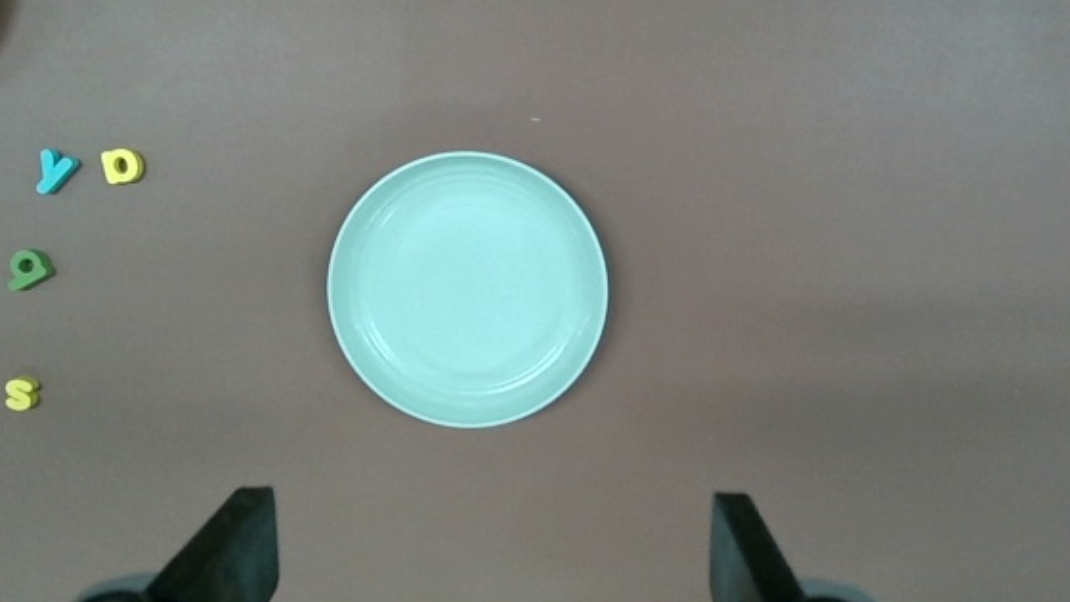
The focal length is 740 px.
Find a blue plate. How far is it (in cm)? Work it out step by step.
Location: (465, 270)
Opposite edges: (327, 290), (606, 290)
Apparent size = 606 - 327 = 279 px
Real size ≈ 19.8 cm
Distance = focal length × real size / apparent size = 740 × 19.8 / 279 = 52.5 cm
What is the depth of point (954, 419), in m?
0.549
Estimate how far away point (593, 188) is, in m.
0.535
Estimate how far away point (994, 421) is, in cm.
54.9
